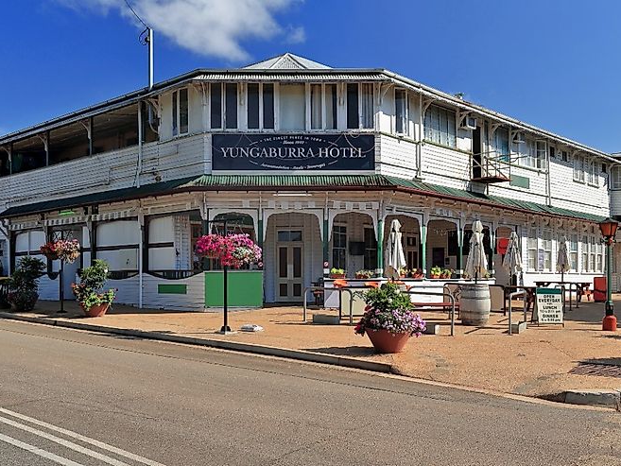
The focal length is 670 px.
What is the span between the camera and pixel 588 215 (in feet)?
109

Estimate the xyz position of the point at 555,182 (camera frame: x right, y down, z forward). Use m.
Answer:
(11.35, -2.33, 30.99)

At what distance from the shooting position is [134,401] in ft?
25.6

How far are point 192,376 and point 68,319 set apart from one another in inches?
406

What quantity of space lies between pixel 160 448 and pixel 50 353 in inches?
271

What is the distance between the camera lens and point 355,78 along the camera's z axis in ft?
68.8

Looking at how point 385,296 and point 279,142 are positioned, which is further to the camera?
point 279,142

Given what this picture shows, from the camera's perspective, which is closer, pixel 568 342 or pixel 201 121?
pixel 568 342

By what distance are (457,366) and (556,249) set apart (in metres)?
21.9

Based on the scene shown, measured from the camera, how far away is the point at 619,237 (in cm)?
3618

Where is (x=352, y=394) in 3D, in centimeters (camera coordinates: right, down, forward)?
(53, 207, 852)

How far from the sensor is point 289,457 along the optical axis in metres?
5.60

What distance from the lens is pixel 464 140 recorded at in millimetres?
25480

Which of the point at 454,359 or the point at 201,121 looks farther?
the point at 201,121

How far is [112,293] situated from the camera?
19.4 meters

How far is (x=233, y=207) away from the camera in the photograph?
67.6ft

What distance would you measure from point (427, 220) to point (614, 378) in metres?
13.4

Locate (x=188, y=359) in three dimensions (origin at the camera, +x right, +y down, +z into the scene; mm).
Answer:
(-2122, 2203, 11579)

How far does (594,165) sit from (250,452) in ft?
111

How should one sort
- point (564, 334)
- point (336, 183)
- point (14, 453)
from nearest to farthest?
point (14, 453) → point (564, 334) → point (336, 183)

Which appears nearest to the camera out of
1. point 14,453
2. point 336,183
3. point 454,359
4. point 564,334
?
point 14,453

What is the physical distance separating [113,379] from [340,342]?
5101 millimetres

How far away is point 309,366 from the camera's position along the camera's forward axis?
36.4 ft
